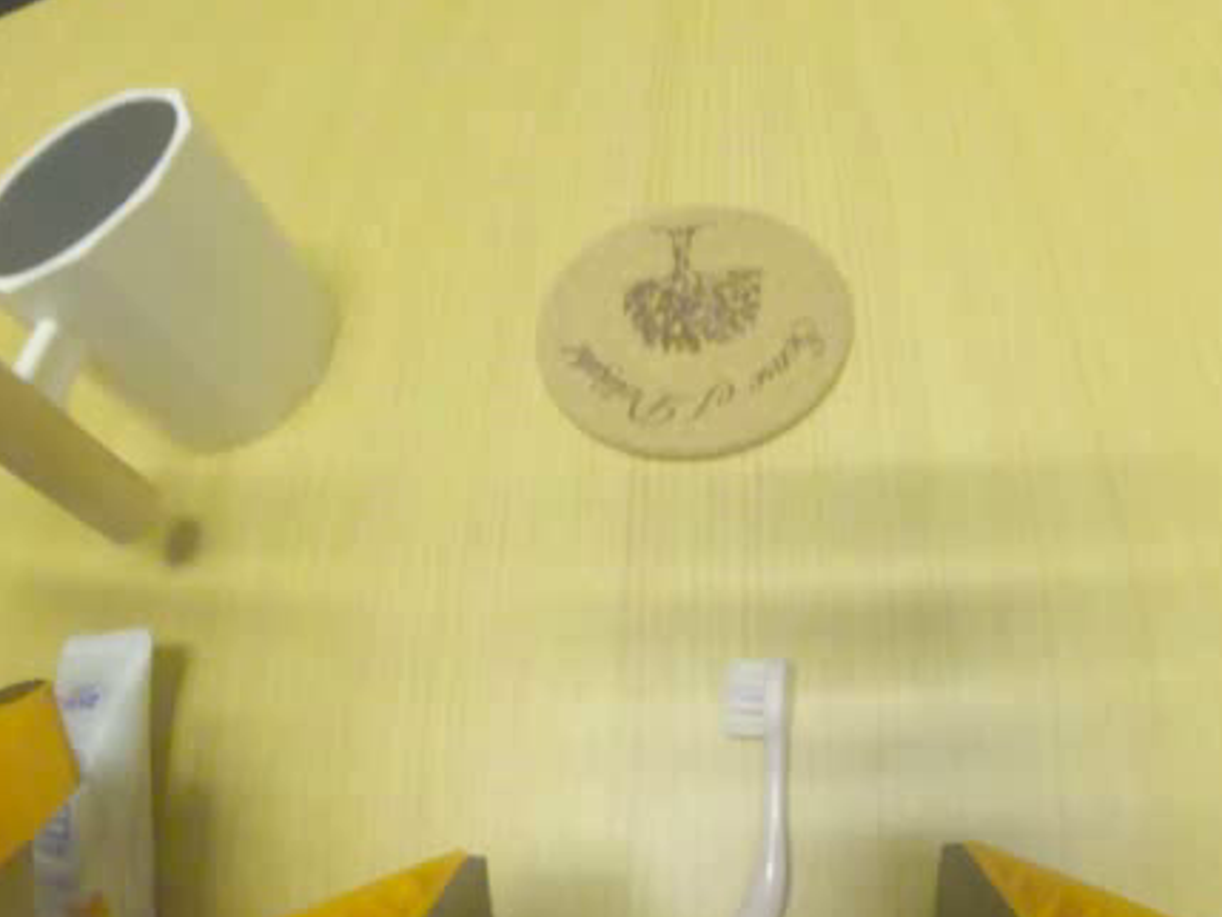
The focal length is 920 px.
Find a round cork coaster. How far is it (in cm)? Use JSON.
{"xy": [699, 314], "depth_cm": 24.7}
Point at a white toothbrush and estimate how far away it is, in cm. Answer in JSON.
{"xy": [761, 676], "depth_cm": 20.1}
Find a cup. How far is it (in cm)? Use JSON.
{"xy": [129, 249], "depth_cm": 16.5}
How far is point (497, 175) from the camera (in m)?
0.293
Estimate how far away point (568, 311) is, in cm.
25.1
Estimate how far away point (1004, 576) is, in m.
0.209
